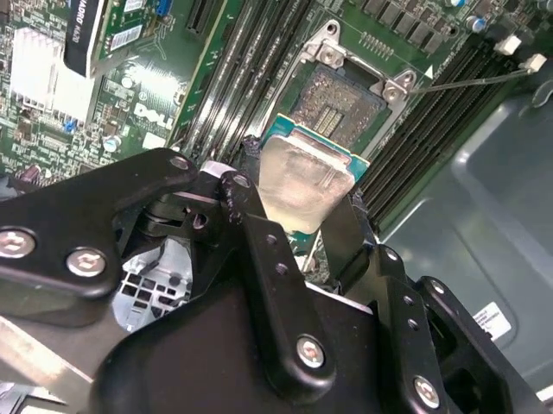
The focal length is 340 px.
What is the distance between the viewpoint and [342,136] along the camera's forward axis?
225 millimetres

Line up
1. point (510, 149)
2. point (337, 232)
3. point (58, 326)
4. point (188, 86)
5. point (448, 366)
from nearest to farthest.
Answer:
point (58, 326) → point (448, 366) → point (337, 232) → point (188, 86) → point (510, 149)

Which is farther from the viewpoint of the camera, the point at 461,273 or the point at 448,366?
the point at 461,273

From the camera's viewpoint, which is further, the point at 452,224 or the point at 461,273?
the point at 452,224

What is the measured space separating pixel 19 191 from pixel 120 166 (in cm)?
21.4

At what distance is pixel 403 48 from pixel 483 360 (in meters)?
0.172

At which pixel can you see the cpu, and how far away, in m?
[302, 185], 0.147 m

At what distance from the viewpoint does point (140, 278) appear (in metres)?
0.310

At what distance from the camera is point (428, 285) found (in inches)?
4.35

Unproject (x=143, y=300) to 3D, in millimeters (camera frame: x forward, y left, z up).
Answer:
(296, 113, -83)

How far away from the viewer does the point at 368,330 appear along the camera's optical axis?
85 millimetres

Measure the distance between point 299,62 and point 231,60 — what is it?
0.130ft

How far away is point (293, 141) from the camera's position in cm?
13.6

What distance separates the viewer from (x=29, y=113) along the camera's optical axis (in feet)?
0.714

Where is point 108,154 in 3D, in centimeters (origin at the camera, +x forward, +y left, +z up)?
(23.6, 11.5, 3.5)

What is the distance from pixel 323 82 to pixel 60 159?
0.187 metres

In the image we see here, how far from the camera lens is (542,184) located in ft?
0.578

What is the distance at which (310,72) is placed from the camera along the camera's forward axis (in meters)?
0.203

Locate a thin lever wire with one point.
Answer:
[482,81]
